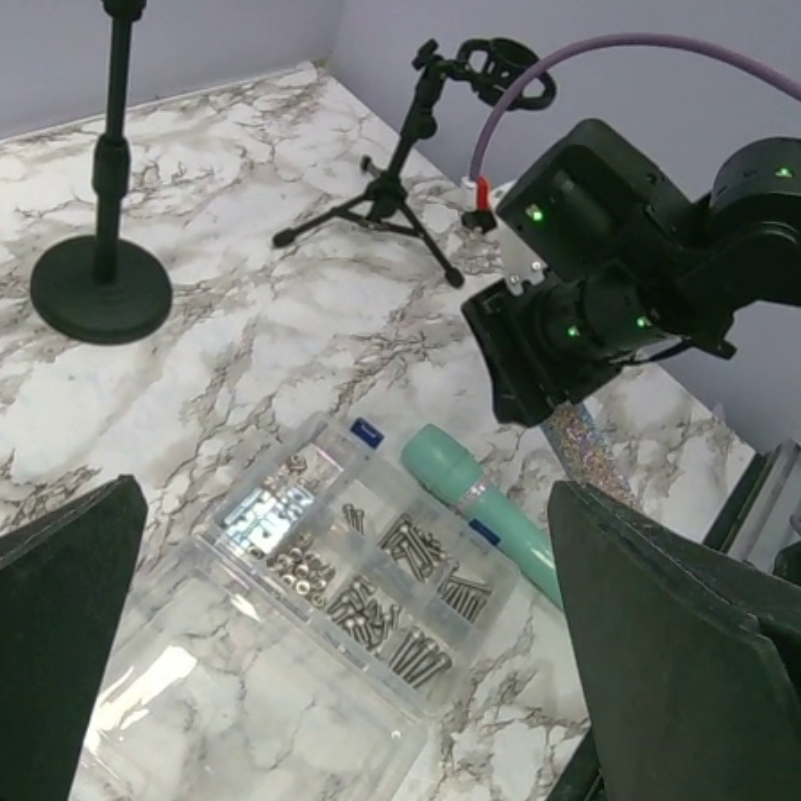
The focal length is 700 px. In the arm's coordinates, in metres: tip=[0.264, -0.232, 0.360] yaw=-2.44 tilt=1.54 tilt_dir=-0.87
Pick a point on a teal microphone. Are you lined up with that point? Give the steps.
Teal microphone: at (474, 512)
Where the gripper would land if lowered straight down: (176, 789)
Error right in the image ≈ 0.191 m
Error up in the image ≈ 0.203 m
Image right, in the arm's axes = (cos(yaw), sin(yaw)) = (cos(-2.44), sin(-2.44)) = (-0.764, -0.645)
Image up, in the arm's axes = (-sin(yaw), cos(yaw)) = (0.645, -0.764)
Move = error right × image right + error up × image up = 0.191 × (-0.764, -0.645) + 0.203 × (0.645, -0.764) = (-0.015, -0.278) m
Target = tip + move = (0.264, -0.232) + (-0.015, -0.278) = (0.249, -0.510) m
Length of the move = √((-0.015)² + (-0.278)²) = 0.278 m
Lined up (within 0.02 m)? 0.278 ≥ 0.02, so no
